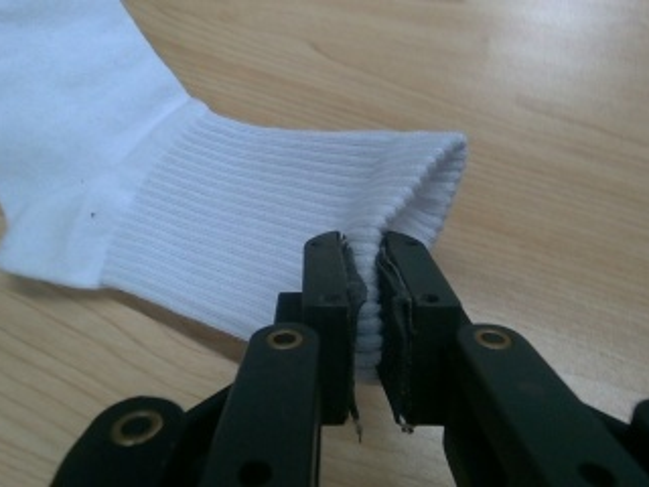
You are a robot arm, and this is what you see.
Given point (540, 122) and point (335, 193), return the one farther from the camera.
Answer: point (540, 122)
Depth reading at the ribbed cuff at (299, 216)? (Unit: meters)
Answer: 0.13
Point (508, 382) or point (603, 303), farther from camera?
Answer: point (603, 303)
Any idea how far the ribbed cuff at (299, 216) is from point (329, 47)? (Unit: meters)
Answer: 0.10
How far is point (134, 63) away from point (335, 193)? (Unit: meters)
Answer: 0.12
